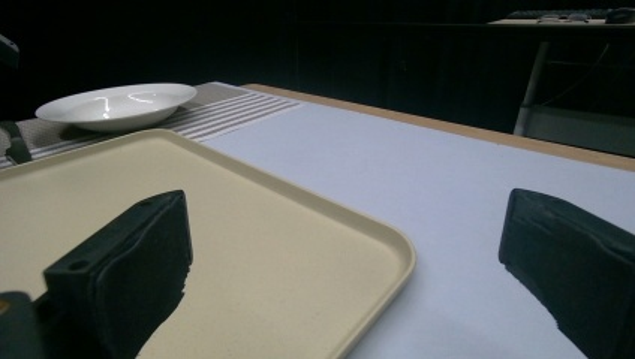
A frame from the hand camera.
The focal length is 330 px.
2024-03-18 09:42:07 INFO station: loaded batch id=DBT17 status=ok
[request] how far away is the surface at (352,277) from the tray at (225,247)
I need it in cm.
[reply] The distance is about 9.3 cm.
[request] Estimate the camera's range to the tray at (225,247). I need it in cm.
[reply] It's about 23.3 cm away.
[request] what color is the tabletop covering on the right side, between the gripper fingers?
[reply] it's a pale white with a bluish tint.
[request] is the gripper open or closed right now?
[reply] the gripper is open, with its two fingers spread well apart.
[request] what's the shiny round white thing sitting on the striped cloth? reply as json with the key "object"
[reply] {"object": "plate"}
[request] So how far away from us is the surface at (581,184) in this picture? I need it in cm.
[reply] The depth is 31.1 cm.
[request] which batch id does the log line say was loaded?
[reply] batch id DBT17
